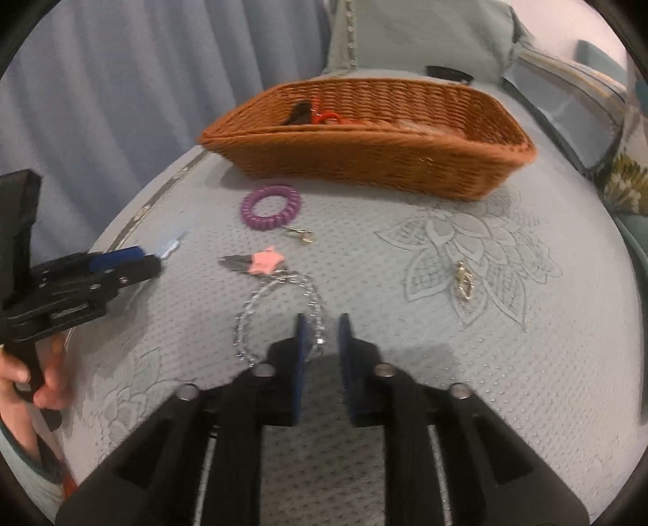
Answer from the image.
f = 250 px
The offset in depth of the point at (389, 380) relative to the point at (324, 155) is -4.3 in.
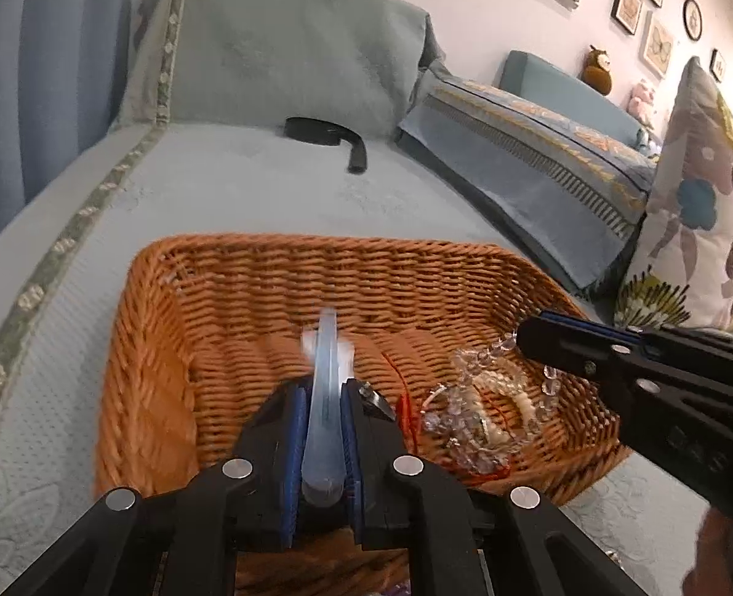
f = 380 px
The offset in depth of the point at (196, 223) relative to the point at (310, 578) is 10.7 in.
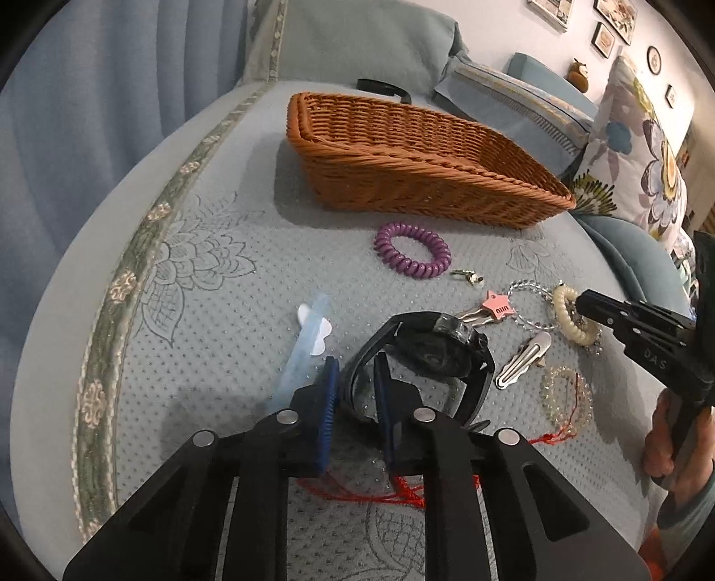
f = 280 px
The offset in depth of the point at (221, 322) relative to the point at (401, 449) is 3.0 in.
